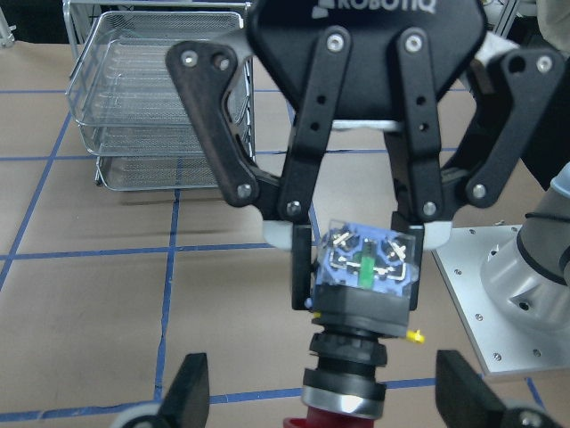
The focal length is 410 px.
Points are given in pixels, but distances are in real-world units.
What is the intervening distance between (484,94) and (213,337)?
1.615 feet

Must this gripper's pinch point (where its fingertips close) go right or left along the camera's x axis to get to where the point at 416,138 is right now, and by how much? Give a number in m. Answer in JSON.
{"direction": "right", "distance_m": 0.036}

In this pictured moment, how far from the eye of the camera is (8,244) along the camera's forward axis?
0.645 meters

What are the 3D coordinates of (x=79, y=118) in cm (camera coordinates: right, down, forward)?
(-32.6, -15.3, 64.8)

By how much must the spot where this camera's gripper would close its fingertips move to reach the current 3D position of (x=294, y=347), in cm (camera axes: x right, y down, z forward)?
(-0.3, 12.4, 40.9)

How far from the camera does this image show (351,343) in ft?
0.520

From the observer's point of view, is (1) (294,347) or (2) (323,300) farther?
(1) (294,347)

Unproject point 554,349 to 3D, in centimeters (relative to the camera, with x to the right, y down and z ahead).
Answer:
(38.1, 19.1, 58.8)

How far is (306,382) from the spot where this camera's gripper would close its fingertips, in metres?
0.010

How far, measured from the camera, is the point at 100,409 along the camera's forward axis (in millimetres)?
494

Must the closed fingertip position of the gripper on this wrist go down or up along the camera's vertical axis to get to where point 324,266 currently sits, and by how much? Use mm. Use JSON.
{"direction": "up", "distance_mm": 37}

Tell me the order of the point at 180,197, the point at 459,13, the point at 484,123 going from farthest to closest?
the point at 180,197 → the point at 484,123 → the point at 459,13

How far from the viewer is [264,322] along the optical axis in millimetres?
591

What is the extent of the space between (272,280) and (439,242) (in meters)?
0.484

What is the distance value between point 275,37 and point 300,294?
0.333 feet

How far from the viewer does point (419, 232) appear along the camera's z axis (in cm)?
17.1

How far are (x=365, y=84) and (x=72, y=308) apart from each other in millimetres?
571

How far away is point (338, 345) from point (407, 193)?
0.067 m

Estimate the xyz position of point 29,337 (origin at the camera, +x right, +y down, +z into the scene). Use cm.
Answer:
(-34.3, 16.2, 54.8)

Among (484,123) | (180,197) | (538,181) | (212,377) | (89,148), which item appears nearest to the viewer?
(484,123)

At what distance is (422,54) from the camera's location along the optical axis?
0.144 metres

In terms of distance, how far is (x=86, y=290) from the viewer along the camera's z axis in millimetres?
602

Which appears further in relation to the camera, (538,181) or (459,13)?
(538,181)

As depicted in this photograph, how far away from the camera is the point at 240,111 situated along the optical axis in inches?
26.65

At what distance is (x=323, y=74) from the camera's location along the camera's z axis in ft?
0.482

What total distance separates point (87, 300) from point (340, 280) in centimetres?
53.7
